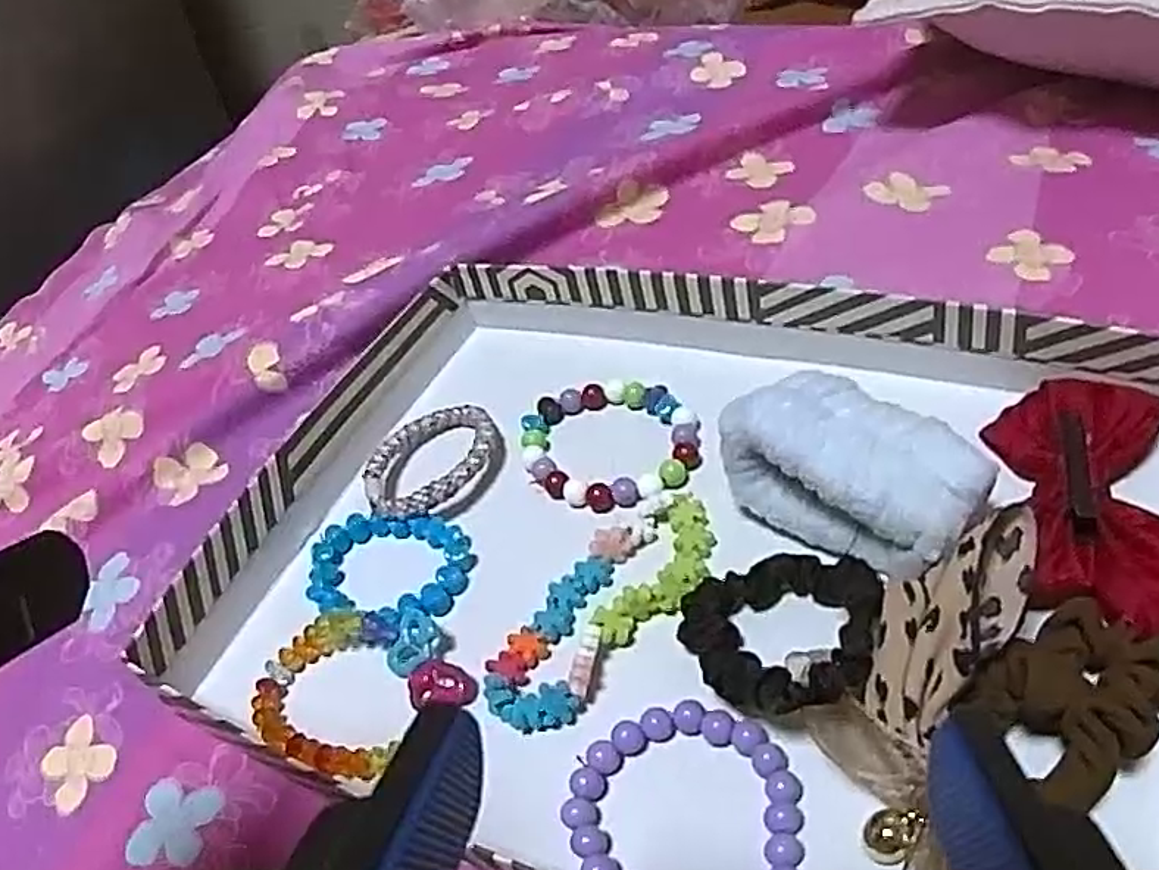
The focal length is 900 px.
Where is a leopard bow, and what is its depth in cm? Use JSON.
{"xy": [950, 632], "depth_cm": 21.9}
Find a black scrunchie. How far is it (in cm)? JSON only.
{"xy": [783, 636], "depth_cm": 27.0}
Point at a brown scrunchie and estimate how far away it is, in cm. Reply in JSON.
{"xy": [1089, 698], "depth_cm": 20.7}
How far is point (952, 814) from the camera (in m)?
0.11
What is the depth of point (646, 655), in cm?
27.4
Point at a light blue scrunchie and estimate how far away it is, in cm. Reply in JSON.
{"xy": [853, 468], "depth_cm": 26.2}
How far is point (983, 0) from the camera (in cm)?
41.0
